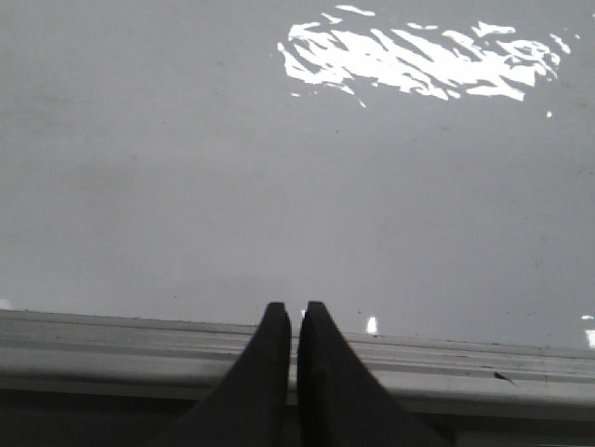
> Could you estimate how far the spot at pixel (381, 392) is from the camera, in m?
About 0.076 metres.
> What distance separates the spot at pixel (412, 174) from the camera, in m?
Its depth is about 0.181 metres.
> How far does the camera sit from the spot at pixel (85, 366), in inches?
I'd estimate 5.5 inches.
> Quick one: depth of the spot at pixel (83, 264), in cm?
The depth is 16.1 centimetres.
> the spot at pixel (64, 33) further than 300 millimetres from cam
No.
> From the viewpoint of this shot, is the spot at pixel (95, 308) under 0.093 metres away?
No.
